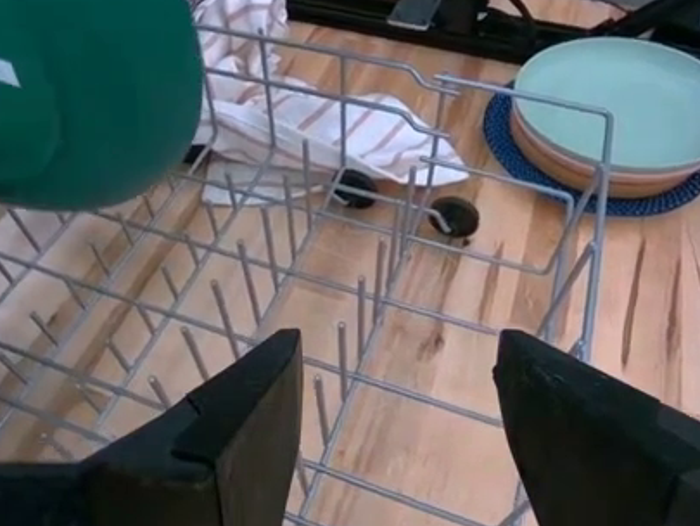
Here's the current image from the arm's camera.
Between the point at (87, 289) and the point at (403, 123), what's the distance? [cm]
32.6 cm

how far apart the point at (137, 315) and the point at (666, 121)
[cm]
50.6 cm

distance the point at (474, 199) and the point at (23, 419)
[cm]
41.5 cm

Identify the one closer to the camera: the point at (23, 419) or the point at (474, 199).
The point at (23, 419)

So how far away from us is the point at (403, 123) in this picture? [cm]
54.6 cm

